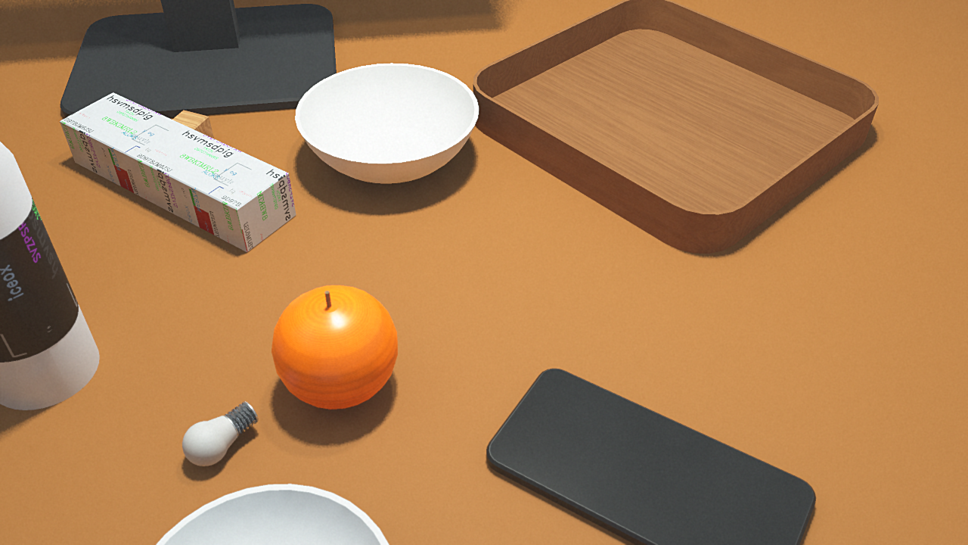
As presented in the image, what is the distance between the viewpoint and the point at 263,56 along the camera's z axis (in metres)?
0.751

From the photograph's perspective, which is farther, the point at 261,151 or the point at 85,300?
the point at 261,151

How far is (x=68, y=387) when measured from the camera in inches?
19.15

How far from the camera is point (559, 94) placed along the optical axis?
0.724 meters

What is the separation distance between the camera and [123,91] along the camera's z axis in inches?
27.87

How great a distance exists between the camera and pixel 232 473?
455mm

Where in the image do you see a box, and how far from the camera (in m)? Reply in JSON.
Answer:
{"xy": [181, 170], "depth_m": 0.584}

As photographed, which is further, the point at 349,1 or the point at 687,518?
the point at 349,1

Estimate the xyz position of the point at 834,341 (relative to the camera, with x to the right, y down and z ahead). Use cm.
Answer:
(21.2, 4.1, 52.7)

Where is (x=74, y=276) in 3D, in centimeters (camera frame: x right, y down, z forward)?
(-26.4, 0.3, 56.2)

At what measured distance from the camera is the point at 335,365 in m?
0.446

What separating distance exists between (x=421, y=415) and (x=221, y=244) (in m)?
0.201

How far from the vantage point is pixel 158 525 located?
0.432m

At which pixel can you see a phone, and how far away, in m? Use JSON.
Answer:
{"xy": [643, 470], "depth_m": 0.449}

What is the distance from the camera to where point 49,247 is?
0.450 metres

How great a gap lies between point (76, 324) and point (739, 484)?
36.5 cm

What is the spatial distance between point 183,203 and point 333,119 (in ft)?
0.445

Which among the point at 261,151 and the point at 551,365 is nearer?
the point at 551,365

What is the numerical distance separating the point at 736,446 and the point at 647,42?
0.441 m
